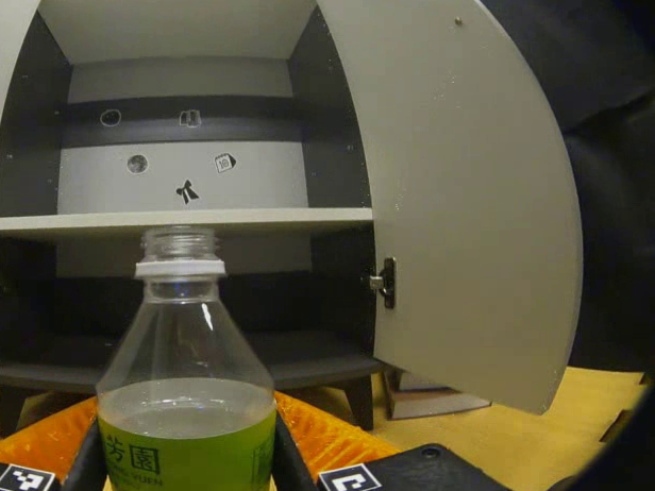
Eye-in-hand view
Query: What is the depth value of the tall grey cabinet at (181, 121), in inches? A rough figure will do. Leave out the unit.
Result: 22
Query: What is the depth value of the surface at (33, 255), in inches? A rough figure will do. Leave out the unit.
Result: 14
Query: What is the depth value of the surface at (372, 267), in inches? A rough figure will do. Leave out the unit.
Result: 16
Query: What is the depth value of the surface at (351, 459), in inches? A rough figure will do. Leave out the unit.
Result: 4
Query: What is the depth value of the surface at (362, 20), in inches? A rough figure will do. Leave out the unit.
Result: 14
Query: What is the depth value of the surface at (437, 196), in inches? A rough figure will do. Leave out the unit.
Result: 12
